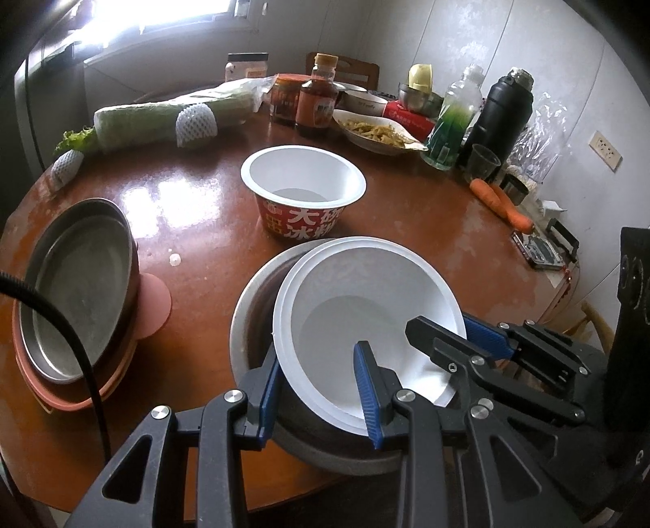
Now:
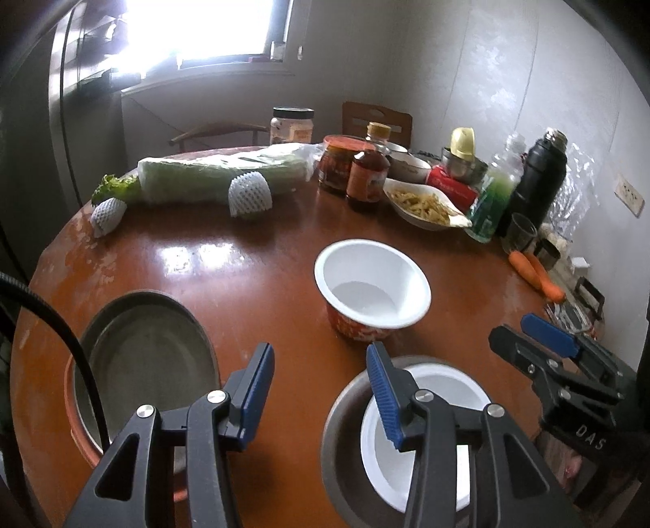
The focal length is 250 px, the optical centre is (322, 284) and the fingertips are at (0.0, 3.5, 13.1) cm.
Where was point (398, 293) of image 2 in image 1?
[335, 194]
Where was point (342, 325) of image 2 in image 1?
[271, 221]
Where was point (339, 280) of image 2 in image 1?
[273, 185]
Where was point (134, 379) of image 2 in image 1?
[71, 289]
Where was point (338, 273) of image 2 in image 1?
[271, 178]
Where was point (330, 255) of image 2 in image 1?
[259, 157]
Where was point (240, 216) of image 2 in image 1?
[186, 146]
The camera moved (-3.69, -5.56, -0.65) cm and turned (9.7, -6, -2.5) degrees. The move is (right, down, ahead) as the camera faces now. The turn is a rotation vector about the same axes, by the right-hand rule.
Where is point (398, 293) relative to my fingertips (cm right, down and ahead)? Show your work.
Match in image 1: (335, 194)
Lens distortion: small
With the camera's turn undone = (335, 194) rotated by (-9.7, 6, 2.5) degrees = (363, 240)
Shift in y = 240 - 293 = -53 px
Pixels from centre = 240 - 284 = -44 px
Depth = (focal length × move down - pixels from centre × move ahead) / shift = (250 × (-5.56) - (-44) × (-0.65)) / (-53) = (-1390 - 28.6) / (-53) = -1418.6 / (-53) = 26.8 cm
Right of the camera ≈ 8.4 cm
Down from the camera ≈ 1.0 cm
Offset = (right, down, depth) - fingertips = (8.4, 1.0, 26.8) - (0.0, 3.5, 13.1) = (8.4, -2.5, 13.7) cm
Between the fingers? no
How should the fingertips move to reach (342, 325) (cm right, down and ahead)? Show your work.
Match in image 1: (271, 221)
Lens distortion: small
With the camera's turn undone = (271, 221) rotated by (-9.7, 6, 2.5) degrees = (301, 264)
Shift in y = 264 - 325 = -61 px
Pixels from centre = 264 - 284 = -20 px
Depth = (focal length × move down - pixels from centre × move ahead) / shift = (250 × (-5.56) - (-20) × (-0.65)) / (-61) = (-1390 - 13) / (-61) = -1403 / (-61) = 23.0 cm
Right of the camera = (x - centre x) × depth / focal length = (342 - 322) × 23.0 / 250 = 1.8 cm
Down from the camera = (y - centre y) × depth / focal length = (325 - 284) × 23.0 / 250 = 3.8 cm
Offset = (right, down, depth) - fingertips = (1.8, 3.8, 23.0) - (0.0, 3.5, 13.1) = (1.8, 0.3, 9.9) cm
Between the fingers? no
